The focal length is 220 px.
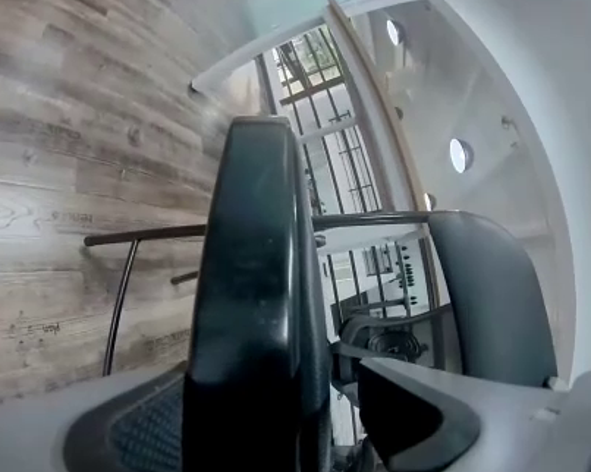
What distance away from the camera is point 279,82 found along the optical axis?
220.5 cm

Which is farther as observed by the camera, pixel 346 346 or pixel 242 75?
pixel 242 75

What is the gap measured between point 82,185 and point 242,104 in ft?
4.43

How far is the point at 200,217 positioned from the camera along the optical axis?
84.3 cm

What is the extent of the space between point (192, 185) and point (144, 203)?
0.850ft

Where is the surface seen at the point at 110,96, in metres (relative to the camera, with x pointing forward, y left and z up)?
(0.536, 0.602, 0.488)

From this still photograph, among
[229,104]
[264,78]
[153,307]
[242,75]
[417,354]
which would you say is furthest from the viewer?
[264,78]

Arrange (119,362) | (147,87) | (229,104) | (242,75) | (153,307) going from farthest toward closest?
(242,75) → (229,104) → (147,87) → (153,307) → (119,362)

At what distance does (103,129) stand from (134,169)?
0.527 feet

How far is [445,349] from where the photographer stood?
0.81m

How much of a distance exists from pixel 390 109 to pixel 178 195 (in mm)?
767

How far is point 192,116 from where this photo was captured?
0.93 metres

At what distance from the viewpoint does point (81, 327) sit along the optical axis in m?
0.35

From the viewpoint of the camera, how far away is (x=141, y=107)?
656mm

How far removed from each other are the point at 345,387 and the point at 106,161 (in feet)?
4.38

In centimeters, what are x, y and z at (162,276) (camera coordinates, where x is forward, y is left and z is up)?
(61.2, 41.7, -12.2)

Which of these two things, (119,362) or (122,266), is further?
(122,266)

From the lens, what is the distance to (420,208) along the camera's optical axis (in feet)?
1.80

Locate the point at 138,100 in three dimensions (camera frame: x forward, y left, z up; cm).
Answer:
(64.5, 56.8, 52.1)

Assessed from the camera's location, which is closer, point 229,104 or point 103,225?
point 103,225

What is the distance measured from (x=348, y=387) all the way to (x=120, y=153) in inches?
53.14

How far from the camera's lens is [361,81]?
2.080ft

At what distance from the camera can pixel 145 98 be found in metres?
0.68
